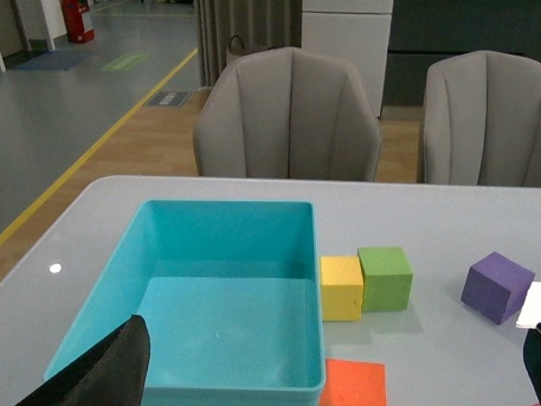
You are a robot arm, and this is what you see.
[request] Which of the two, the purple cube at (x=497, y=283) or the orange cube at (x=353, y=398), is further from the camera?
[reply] purple cube
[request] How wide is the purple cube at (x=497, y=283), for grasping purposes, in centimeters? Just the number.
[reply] 8.0
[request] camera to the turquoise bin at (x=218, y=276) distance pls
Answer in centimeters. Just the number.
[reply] 68.0
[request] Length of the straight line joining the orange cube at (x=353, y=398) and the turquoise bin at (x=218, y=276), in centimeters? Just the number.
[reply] 30.9
